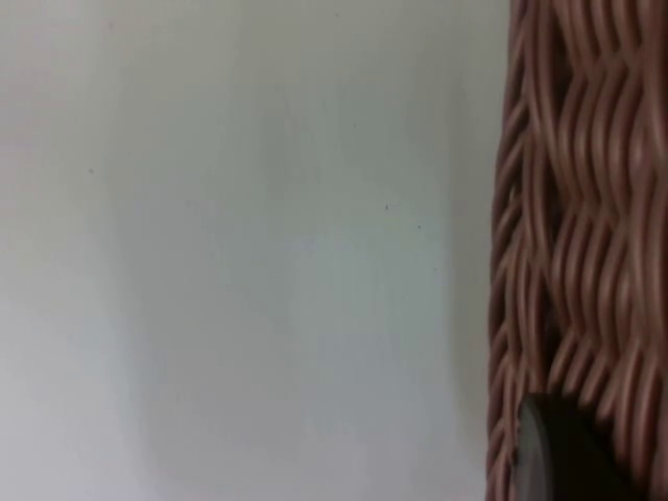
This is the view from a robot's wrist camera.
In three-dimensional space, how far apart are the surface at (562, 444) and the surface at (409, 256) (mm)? 123 millimetres
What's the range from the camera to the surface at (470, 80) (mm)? 227 millimetres
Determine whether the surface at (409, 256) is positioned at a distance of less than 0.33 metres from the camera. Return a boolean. True
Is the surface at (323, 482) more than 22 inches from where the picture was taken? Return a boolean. False
